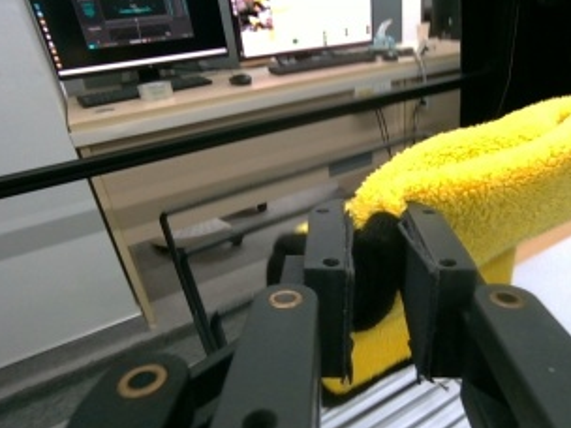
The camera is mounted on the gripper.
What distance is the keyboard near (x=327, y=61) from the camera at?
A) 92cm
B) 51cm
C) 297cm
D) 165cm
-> D
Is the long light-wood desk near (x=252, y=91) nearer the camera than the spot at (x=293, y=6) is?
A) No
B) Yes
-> B
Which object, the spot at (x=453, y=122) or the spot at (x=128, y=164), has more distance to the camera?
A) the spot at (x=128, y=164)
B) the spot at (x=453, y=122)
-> B
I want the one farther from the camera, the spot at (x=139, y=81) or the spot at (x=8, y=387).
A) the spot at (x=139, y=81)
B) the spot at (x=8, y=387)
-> A
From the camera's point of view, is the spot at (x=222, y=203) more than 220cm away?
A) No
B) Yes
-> A
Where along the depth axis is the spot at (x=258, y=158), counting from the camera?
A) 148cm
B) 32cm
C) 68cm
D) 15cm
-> A
